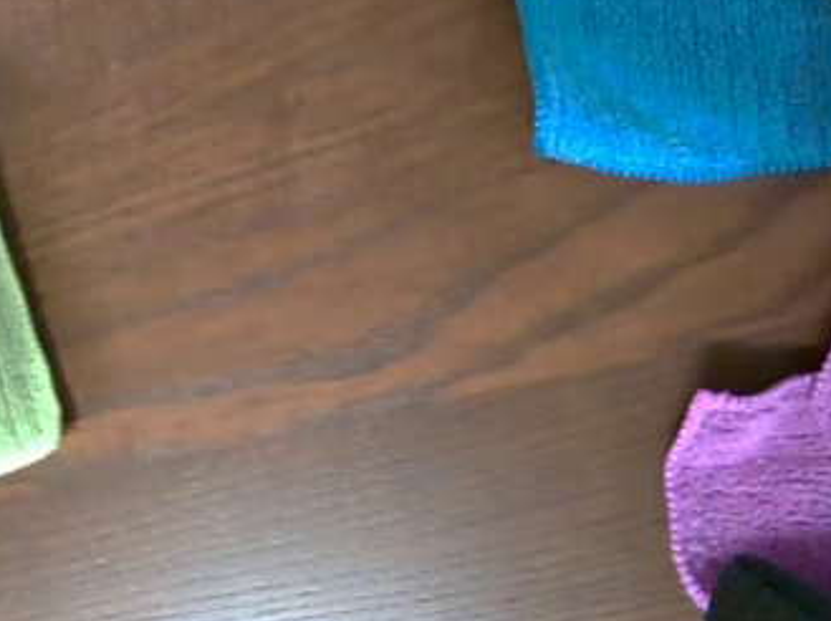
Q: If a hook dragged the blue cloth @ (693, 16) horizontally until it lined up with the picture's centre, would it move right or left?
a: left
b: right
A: a
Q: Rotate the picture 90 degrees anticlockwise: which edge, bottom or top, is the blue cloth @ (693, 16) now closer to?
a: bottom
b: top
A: b
